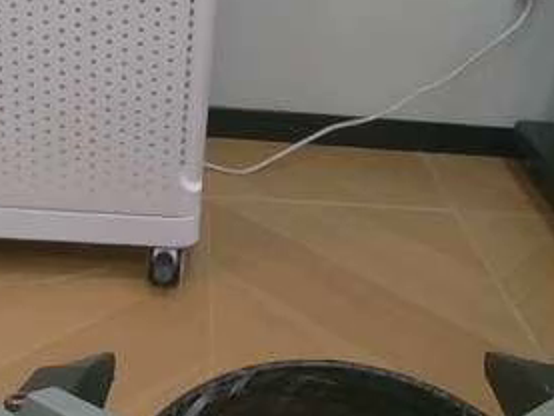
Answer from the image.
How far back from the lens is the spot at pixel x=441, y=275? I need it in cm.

Looks like 112.0 centimetres.

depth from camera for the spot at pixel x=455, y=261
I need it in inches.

I'd estimate 45.6 inches.

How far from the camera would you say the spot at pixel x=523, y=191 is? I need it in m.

The depth is 1.402 metres.

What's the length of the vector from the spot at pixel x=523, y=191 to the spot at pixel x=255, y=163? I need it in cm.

My estimate is 47.6 centimetres.

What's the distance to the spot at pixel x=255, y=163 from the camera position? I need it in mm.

About 1378 millimetres from the camera.

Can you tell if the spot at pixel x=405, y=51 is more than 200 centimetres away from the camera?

No

